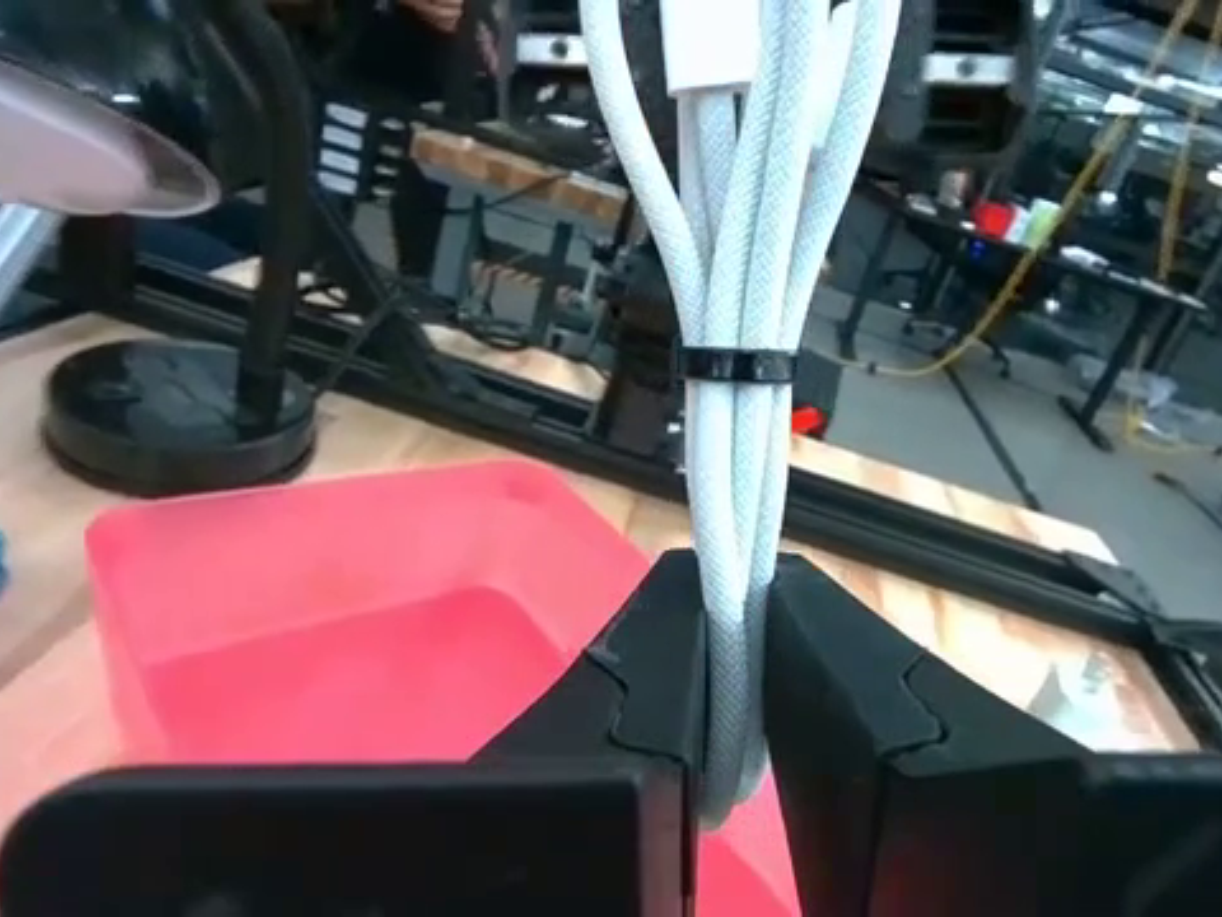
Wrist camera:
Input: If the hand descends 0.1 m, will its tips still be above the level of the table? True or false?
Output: true
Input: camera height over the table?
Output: It's 0.254 m up.
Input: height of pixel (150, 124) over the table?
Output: It's 0.187 m up.
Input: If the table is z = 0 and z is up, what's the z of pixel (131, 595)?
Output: Its height is 0.035 m.
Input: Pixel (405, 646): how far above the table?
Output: Its height is 0.000 m.
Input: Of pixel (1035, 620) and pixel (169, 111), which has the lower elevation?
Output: Pixel (1035, 620) is lower.
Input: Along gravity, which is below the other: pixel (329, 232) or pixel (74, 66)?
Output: It's pixel (329, 232).
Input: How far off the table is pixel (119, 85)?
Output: Its height is 0.196 m.
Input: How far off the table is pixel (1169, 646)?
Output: It's 0.017 m up.
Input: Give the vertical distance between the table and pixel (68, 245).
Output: It's 0.037 m up.
